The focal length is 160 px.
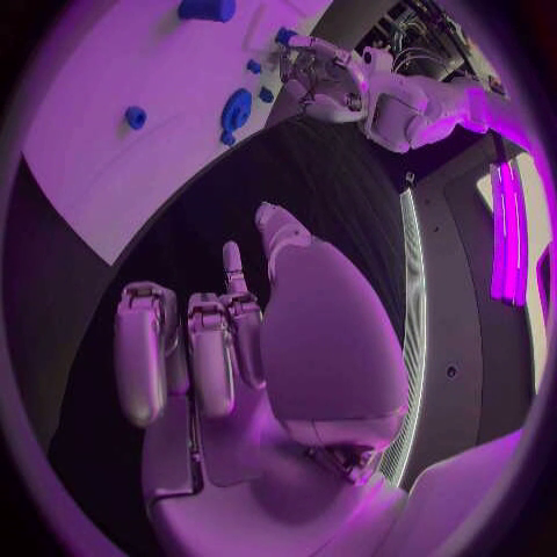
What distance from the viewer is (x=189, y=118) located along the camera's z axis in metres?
0.13

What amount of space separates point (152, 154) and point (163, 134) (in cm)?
2.2

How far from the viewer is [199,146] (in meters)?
0.19

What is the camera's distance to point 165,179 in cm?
17.0

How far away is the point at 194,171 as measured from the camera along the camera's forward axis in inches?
8.67

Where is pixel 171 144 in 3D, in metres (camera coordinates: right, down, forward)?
(-0.122, -0.128, 0.137)

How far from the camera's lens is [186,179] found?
215 millimetres

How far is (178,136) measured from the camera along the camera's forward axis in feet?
0.45

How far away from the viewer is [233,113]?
0.18 m

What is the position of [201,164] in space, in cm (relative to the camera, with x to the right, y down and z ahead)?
(-12.3, -15.6, 22.4)

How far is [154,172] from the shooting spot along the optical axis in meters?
0.14

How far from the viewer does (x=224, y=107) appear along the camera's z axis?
16.7cm

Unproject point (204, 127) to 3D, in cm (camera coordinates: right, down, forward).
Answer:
(-9.5, -16.7, 16.7)
